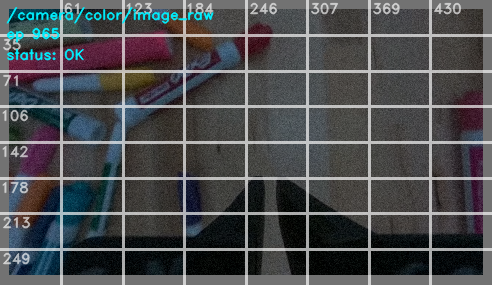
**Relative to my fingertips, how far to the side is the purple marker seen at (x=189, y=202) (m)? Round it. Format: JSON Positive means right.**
{"right_m": -0.05}

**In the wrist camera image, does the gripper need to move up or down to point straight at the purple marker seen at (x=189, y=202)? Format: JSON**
{"value": "down"}

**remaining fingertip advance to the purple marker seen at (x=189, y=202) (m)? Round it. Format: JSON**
{"value_m": 0.05}

